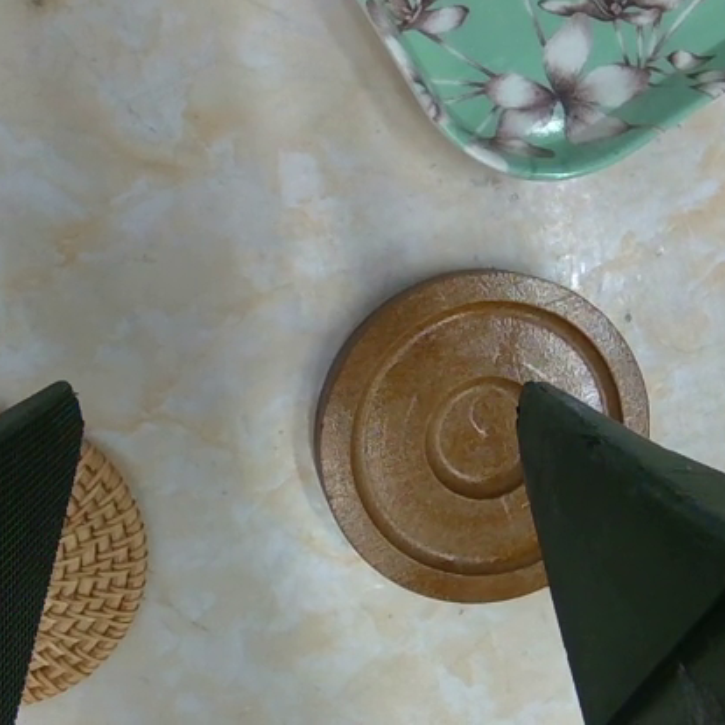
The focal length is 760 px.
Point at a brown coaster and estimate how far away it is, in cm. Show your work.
Position in the image: (478, 331)
Opposite edges: (376, 568), (562, 287)
Span in the image = sqrt((562 - 376)**2 + (568 - 287)**2) = 337 px
Actual span ~ 10.7 cm
Depth = focal length * actual span / span in the image = 760 * 10.7 / 337 = 24.1 cm
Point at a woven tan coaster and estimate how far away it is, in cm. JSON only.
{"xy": [97, 584], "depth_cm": 24.3}
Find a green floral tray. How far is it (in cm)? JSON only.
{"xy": [577, 6], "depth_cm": 23.5}
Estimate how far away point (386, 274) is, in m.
0.244
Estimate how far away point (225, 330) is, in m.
0.241
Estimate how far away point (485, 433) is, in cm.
24.6
